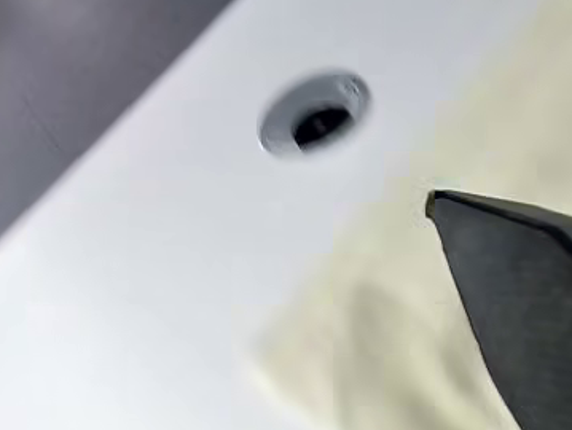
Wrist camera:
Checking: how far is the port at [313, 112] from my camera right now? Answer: Roughly 31.1 cm.
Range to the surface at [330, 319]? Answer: Looks like 22.5 cm.
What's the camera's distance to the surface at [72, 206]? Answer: Around 39.5 cm.
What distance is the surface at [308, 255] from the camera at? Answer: The camera is 25.1 cm from the surface at [308, 255].
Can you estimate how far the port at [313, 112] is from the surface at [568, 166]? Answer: About 14.6 cm apart.
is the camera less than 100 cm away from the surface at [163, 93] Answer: yes
